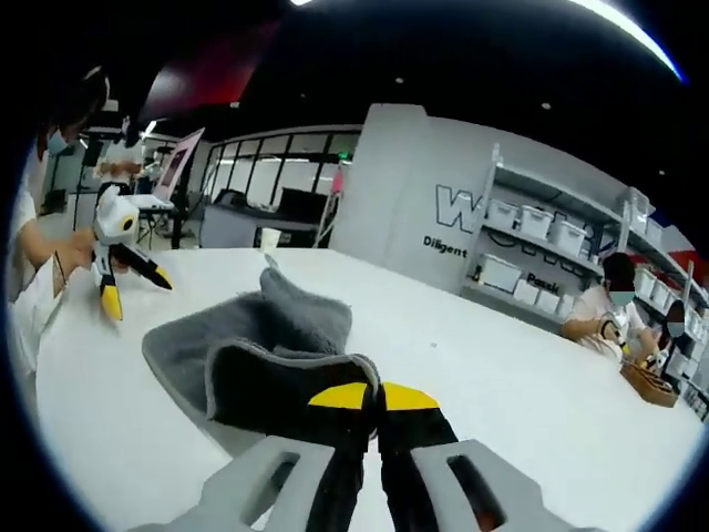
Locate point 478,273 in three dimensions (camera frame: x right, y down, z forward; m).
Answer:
(1.089, -0.026, 2.144)

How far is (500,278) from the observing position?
1.993 meters

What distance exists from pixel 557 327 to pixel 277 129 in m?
5.672

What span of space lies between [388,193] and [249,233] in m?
1.607

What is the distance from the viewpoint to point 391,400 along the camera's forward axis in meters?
0.090

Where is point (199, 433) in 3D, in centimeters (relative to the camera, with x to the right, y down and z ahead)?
(-14.6, 13.8, 12.8)

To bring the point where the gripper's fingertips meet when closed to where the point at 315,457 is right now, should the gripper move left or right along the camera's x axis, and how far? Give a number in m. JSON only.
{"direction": "left", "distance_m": 0.026}

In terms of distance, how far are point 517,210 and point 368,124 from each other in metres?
2.078

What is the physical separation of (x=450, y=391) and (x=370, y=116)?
10.402ft

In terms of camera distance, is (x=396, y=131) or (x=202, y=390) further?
(x=396, y=131)

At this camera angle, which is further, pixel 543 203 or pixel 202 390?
pixel 543 203

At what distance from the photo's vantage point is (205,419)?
141 mm

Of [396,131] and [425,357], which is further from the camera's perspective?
[396,131]

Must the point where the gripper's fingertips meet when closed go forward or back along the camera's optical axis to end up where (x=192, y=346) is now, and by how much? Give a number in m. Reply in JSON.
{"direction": "forward", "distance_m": 0.087}

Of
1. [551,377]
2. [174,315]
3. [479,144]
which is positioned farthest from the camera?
[479,144]

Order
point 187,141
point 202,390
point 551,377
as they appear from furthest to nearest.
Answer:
point 187,141 → point 551,377 → point 202,390

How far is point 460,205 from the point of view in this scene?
2452 mm

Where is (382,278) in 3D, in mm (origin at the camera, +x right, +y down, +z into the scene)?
(59, 12, 937)

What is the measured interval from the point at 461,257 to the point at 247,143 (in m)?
5.166

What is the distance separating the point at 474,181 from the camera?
7.705 ft

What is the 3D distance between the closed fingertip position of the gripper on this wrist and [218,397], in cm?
15.9

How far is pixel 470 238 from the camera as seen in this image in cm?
244.2

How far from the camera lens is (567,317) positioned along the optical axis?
1.675 meters

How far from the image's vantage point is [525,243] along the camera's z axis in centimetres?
215.7

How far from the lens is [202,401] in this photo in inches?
6.01

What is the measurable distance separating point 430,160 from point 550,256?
180.2cm

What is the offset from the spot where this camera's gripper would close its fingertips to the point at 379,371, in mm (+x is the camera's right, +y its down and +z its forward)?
(5, 85, 195)
